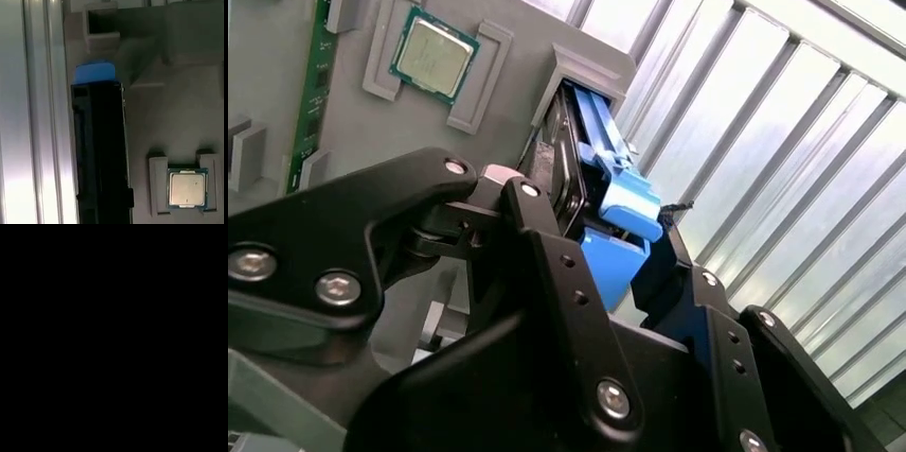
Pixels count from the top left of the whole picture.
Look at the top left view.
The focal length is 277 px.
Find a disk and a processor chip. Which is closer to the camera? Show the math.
Disk: pixel (103, 159), depth ≈ 11.8 cm
Processor chip: pixel (187, 189), depth ≈ 25.1 cm
Compare the depths: 11.8 < 25.1
Answer: disk
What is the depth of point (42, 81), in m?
0.275
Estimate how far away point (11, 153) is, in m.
0.277
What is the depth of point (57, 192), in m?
0.277
